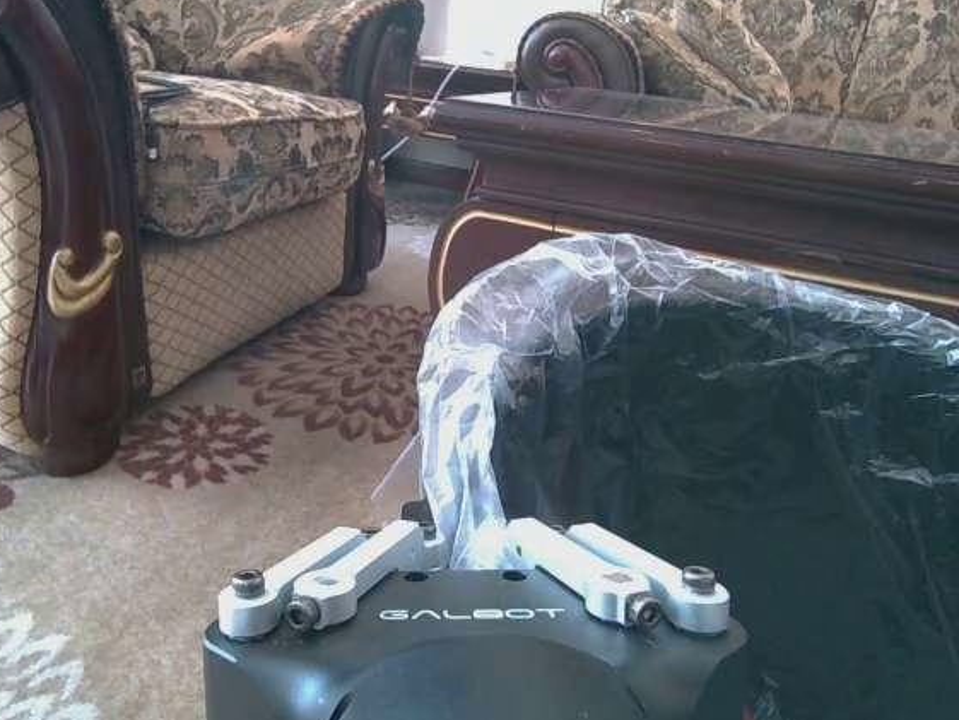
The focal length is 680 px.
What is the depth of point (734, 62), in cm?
171.7
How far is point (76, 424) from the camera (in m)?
0.85
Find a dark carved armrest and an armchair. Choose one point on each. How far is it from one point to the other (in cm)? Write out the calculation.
Dark carved armrest: pixel (570, 48), depth ≈ 171.3 cm
Armchair: pixel (122, 219), depth ≈ 83.6 cm
Gap in the image plane ≈ 97.8 cm
Depth gap = 171.3 − 83.6 = 87.7 cm
Straight-line distance = √(gap in the image plane² + depth gap²) = √(97.8² + 87.7²) = 131.4 cm
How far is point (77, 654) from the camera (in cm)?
65.1
